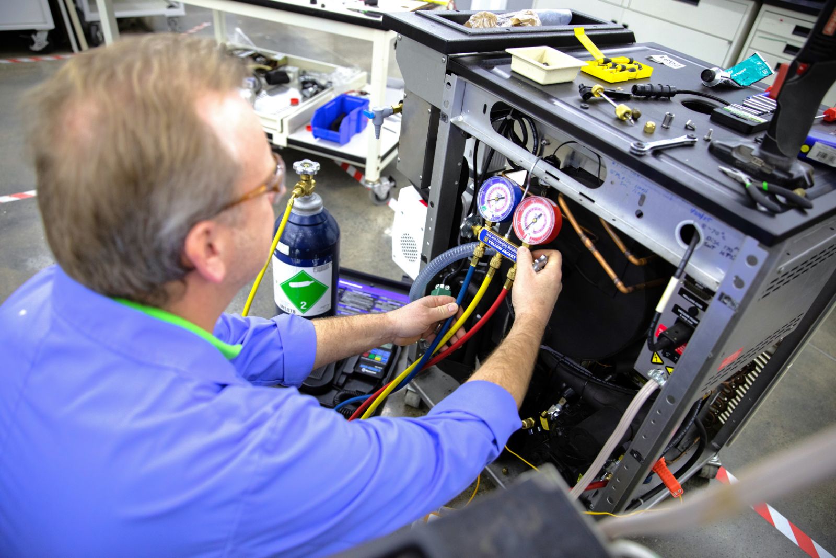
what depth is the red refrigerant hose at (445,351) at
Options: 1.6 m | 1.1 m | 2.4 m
1.6 m
